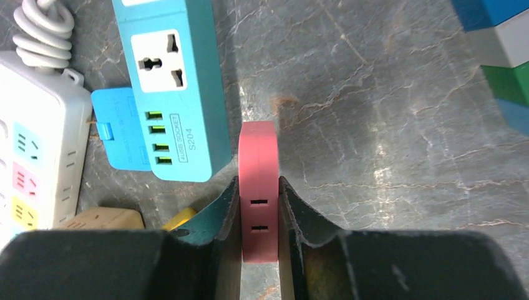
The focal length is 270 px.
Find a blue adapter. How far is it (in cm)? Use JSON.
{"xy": [166, 26], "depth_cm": 15.2}
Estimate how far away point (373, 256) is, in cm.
3.3
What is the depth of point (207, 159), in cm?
17.3
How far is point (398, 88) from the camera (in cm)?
15.5
